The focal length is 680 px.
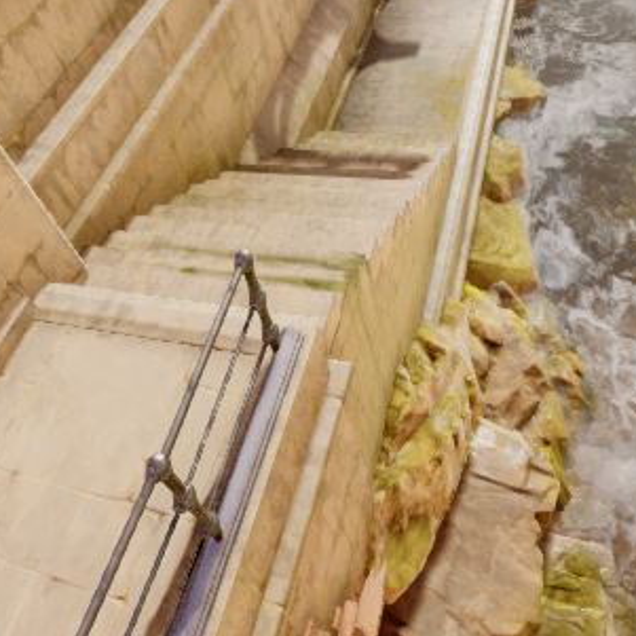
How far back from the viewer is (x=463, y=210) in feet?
32.1

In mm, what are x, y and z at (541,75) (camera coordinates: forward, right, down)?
(13907, 4751, -5212)

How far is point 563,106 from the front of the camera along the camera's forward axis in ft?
44.3

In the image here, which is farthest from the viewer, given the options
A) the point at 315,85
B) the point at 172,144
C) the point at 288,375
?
the point at 315,85

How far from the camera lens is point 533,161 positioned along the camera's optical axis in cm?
1282

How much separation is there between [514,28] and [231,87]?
9041 millimetres

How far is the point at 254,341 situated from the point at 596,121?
1116 centimetres

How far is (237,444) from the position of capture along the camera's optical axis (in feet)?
13.5

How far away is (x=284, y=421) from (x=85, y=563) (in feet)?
4.37

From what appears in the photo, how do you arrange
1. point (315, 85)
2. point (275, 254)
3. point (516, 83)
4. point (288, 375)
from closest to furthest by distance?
1. point (288, 375)
2. point (275, 254)
3. point (315, 85)
4. point (516, 83)

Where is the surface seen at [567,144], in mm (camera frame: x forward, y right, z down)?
(12889, 4811, -3414)

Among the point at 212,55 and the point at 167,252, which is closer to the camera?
the point at 167,252

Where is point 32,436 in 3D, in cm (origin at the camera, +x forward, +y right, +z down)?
(451, -187, 74)

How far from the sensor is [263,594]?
430cm

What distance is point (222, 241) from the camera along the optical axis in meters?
6.19

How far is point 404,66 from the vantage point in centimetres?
1144

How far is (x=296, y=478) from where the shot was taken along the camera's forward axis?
4626 millimetres

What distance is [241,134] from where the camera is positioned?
354 inches

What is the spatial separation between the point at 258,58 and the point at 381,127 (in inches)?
97.1

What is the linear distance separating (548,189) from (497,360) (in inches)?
188

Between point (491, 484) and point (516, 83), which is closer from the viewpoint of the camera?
point (491, 484)

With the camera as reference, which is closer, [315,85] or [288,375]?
[288,375]

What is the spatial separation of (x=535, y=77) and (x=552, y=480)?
338 inches
